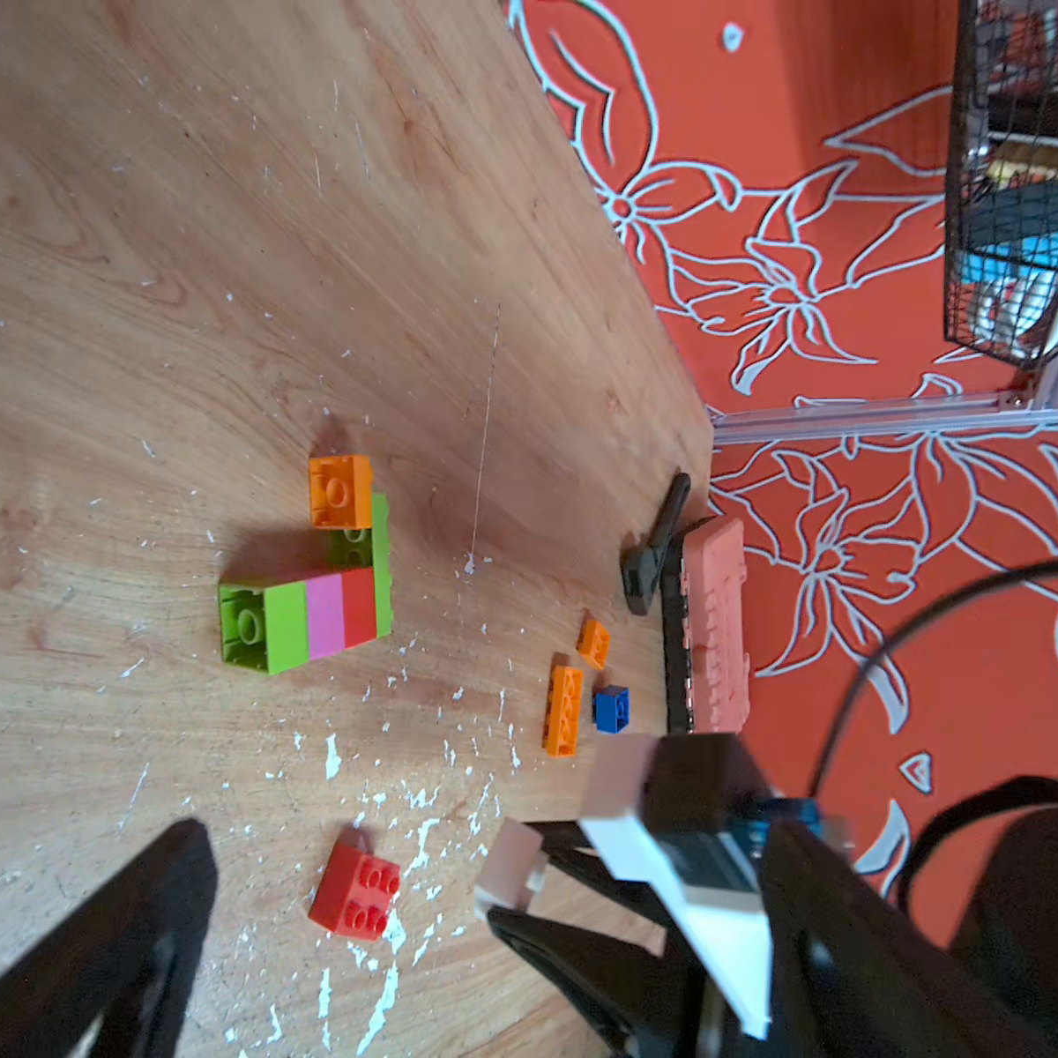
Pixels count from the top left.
**Question:** If a sheet were pulled sideways across the picture so it covered the loose red brick @ [358, 890] before the blue brick @ [613, 707], which side would it come from, right or left?
**Answer:** Left.

**Question:** Which way in the image should the loose red brick @ [358, 890] be dragged so it ends up nearer the blue brick @ [613, 707], left or right?
**Answer:** Right.

